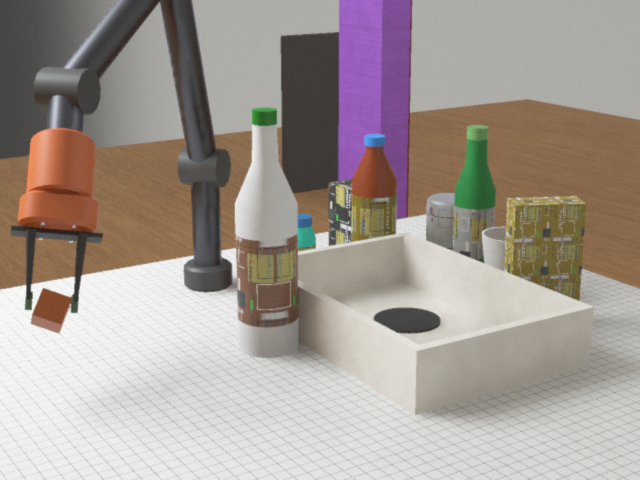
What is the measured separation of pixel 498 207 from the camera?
466.5cm

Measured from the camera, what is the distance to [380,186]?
61.04 inches

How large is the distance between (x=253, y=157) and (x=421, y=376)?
333 millimetres

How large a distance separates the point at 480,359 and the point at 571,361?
144mm

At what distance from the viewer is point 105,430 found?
3.668 feet

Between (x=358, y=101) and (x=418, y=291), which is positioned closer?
(x=418, y=291)

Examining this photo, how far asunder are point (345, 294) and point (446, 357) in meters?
0.385

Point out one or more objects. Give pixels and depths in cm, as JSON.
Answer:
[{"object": "box", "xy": [546, 242], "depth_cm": 137.1}]

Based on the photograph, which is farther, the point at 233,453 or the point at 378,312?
the point at 378,312

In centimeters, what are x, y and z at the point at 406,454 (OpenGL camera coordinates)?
(8.7, -21.5, -106.5)

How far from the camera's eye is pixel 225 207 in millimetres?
4680

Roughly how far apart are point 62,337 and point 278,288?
304 millimetres

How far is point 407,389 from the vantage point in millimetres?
1156

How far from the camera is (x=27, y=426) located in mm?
1128

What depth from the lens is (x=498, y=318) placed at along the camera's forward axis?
1395 millimetres

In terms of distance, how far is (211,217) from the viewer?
5.005 ft

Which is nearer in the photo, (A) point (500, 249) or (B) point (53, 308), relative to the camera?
(B) point (53, 308)

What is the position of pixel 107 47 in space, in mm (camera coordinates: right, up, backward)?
(-258, 234, -1288)
